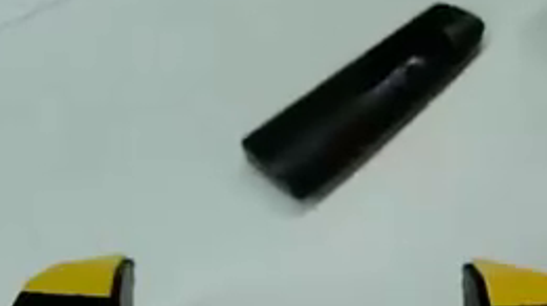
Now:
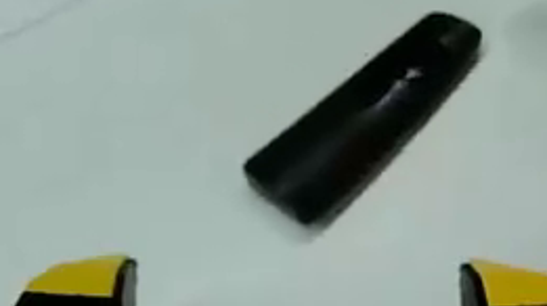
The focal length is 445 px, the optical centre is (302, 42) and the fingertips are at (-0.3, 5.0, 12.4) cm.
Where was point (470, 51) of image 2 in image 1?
[473, 42]
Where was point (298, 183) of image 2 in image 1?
[294, 163]
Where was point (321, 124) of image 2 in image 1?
[320, 107]
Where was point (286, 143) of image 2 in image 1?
[284, 122]
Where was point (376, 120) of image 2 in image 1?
[374, 105]
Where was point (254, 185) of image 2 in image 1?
[252, 160]
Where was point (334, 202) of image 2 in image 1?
[327, 179]
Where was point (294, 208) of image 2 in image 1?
[289, 184]
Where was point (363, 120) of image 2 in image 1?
[361, 104]
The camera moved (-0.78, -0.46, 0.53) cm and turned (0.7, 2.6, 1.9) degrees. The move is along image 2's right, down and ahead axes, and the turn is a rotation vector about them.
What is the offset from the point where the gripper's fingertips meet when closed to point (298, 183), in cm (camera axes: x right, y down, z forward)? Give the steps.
Match in image 1: (294, 163)
Lens distortion: small
With the camera's turn undone = (294, 163) rotated by (-0.7, -2.6, -1.9) degrees = (278, 170)
Parallax in x = 278 - 298 = -20 px
Pixels from centre = 278 - 302 = -24 px
Depth = (focal length · move right - pixels from centre · move ahead) / parallax = (445 · (-0.78) - (-24) · 0.53) / (-20) = (-347.1 - (-12.72)) / (-20) = -334.38 / (-20) = 16.7 cm
Right of the camera ≈ -0.2 cm
Down from the camera ≈ 5.5 cm
Offset = (right, down, depth) - fingertips = (-0.2, 5.5, 16.7) - (-0.3, 5.0, 12.4) = (0.1, 0.5, 4.3) cm
Would closing now pinch that exact spot? no
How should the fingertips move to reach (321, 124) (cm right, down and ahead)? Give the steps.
Match in image 1: (320, 107)
Lens distortion: small
With the camera's turn undone = (320, 107) rotated by (-0.7, -2.6, -1.9) degrees = (302, 112)
Parallax in x = 302 - 321 = -19 px
Pixels from centre = 302 - 302 = 0 px
Depth = (focal length · move right - pixels from centre · move ahead) / parallax = (445 · (-0.78) - 0 · 0.53) / (-19) = (-347.1 - 0) / (-19) = -347.1 / (-19) = 18.3 cm
Right of the camera = (x - centre x) · depth / focal length = (321 - 302) · 18.3 / 445 = 0.8 cm
Down from the camera = (y - centre y) · depth / focal length = (124 - 42) · 18.3 / 445 = 3.4 cm
Offset = (right, down, depth) - fingertips = (0.8, 3.4, 18.3) - (-0.3, 5.0, 12.4) = (1.1, -1.6, 5.9) cm
Would closing now pinch that exact spot? no
